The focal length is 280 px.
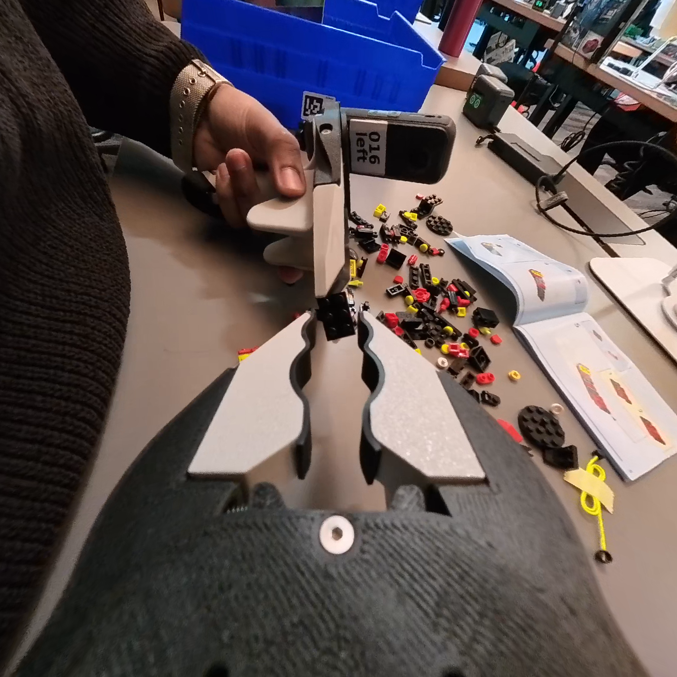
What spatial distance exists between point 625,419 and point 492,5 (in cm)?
318.4

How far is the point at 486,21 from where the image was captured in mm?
2055

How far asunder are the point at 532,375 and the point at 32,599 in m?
0.318

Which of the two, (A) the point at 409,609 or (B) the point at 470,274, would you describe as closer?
(A) the point at 409,609

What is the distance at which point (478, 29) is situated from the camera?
9.347 ft

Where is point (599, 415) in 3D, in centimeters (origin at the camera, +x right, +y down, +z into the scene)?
(20.7, 6.1, 22.5)

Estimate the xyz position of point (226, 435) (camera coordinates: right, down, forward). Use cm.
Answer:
(-2.8, 2.5, 7.2)

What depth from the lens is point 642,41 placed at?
1404 mm

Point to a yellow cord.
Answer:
(593, 491)

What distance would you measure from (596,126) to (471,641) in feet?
7.757

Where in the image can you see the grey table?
(205, 278)

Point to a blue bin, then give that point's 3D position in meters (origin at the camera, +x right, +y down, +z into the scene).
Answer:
(311, 62), at (-0.030, -0.305, 0.314)

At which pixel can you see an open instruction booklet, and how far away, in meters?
(549, 329), 0.267 meters

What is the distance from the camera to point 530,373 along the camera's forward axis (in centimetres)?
23.8

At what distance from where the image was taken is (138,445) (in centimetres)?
14.9

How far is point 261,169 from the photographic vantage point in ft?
0.676

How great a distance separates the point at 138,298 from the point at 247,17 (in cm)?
30.0

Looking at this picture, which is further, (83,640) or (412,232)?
(412,232)

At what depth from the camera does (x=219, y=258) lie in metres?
0.230

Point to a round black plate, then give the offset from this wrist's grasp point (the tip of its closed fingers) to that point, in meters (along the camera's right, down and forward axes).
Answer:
[540, 426], offset (0.145, 0.078, 0.051)

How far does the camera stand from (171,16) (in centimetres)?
48.6

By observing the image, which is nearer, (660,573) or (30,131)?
(30,131)
